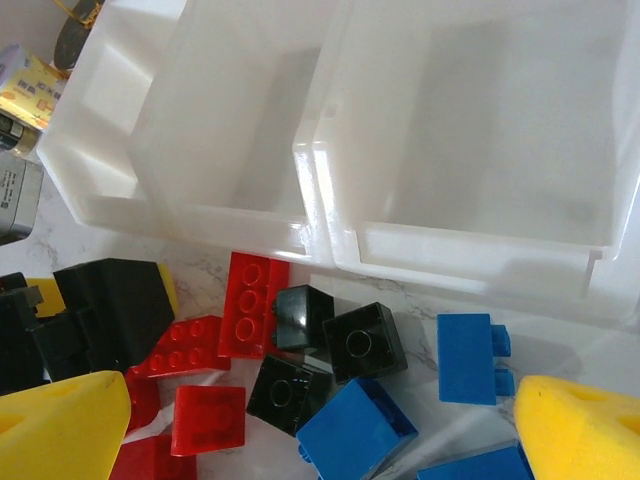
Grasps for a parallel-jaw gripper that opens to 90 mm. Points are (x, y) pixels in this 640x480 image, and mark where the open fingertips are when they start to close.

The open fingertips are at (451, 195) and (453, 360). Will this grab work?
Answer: No

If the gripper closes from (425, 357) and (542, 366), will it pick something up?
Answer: Yes

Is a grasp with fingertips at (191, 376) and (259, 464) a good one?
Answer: No

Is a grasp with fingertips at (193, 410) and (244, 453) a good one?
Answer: Yes

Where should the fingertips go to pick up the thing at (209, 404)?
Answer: [[211, 462], [232, 373]]

